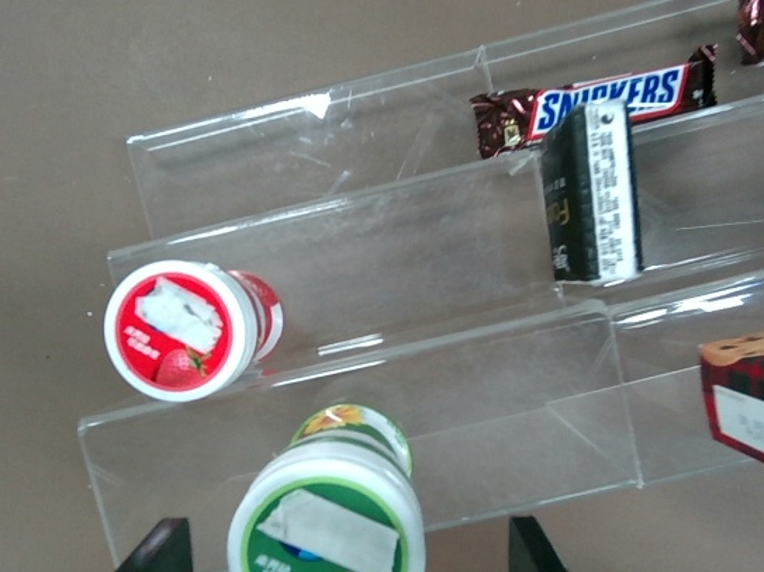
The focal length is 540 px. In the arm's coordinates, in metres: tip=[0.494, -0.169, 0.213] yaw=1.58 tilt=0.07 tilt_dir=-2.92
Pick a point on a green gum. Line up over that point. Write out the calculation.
Green gum: pixel (328, 537)
Where the gripper would land: (352, 524)
Gap right in the image ≈ -0.005 m
Gap up in the image ≈ 0.002 m
Image right, in the arm's axes = (cos(yaw), sin(yaw)) = (cos(1.58), sin(1.58)) = (-0.009, 1.000)
Image up, in the arm's axes = (-sin(yaw), cos(yaw)) = (-1.000, -0.009)
Move = gap right × image right + gap up × image up = -0.005 × (-0.009, 1.000) + 0.002 × (-1.000, -0.009) = (-0.002, -0.005) m
New position = tip + move = (0.494, -0.169) + (-0.002, -0.005) = (0.492, -0.174) m
Distance to move = √((-0.002)² + (-0.005)²) = 0.005 m
Already lined up (within 0.02 m)? 0.005 < 0.02, so yes
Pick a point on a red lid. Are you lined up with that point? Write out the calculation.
Red lid: pixel (173, 329)
Where the gripper would land: (352, 524)
Gap right in the image ≈ -0.069 m
Gap up in the image ≈ 0.056 m
Image right, in the arm's axes = (cos(yaw), sin(yaw)) = (cos(1.58), sin(1.58)) = (-0.009, 1.000)
Image up, in the arm's axes = (-sin(yaw), cos(yaw)) = (-1.000, -0.009)
Move = gap right × image right + gap up × image up = -0.069 × (-0.009, 1.000) + 0.056 × (-1.000, -0.009) = (-0.055, -0.070) m
New position = tip + move = (0.494, -0.169) + (-0.055, -0.070) = (0.439, -0.239) m
Distance to move = √((-0.055)² + (-0.070)²) = 0.089 m
Lined up (within 0.02 m)? 0.089 ≥ 0.02, so no
